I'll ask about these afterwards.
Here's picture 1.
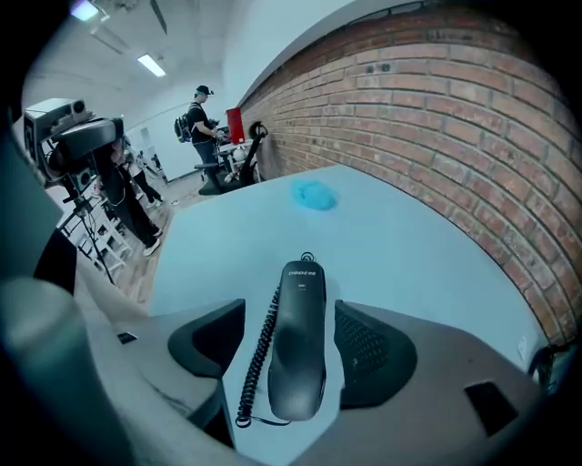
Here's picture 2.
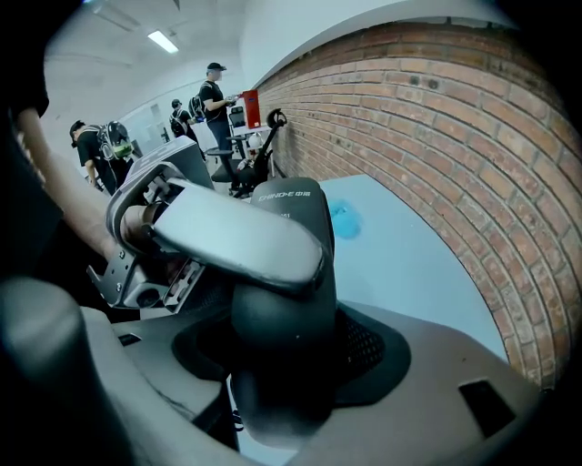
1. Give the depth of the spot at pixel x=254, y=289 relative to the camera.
72 mm
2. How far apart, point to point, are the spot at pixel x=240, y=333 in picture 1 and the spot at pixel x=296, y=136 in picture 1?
1160 mm
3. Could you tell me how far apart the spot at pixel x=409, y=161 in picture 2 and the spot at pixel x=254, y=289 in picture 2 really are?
614 mm
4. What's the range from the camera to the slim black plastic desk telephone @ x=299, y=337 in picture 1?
106 mm
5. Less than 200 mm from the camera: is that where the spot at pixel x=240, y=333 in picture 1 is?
yes
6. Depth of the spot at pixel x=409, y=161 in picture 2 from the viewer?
369 mm
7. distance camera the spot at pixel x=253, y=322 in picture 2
66 mm
